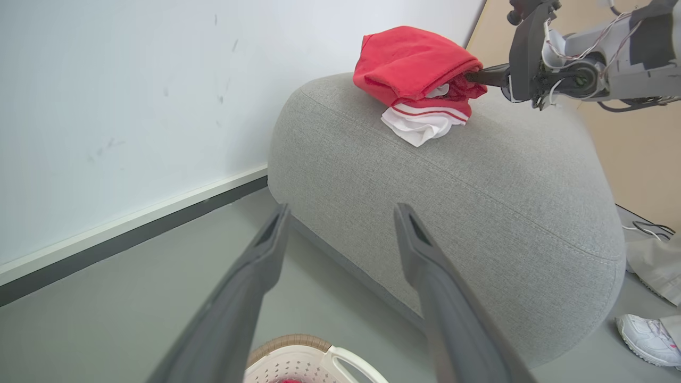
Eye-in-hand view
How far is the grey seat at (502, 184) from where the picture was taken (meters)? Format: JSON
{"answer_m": 0.309}
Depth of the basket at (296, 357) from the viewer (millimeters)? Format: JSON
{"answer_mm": 306}
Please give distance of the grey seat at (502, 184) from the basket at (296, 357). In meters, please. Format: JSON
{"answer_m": 0.327}
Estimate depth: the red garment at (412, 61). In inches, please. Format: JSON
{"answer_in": 12.7}
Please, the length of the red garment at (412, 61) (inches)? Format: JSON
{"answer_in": 7.5}
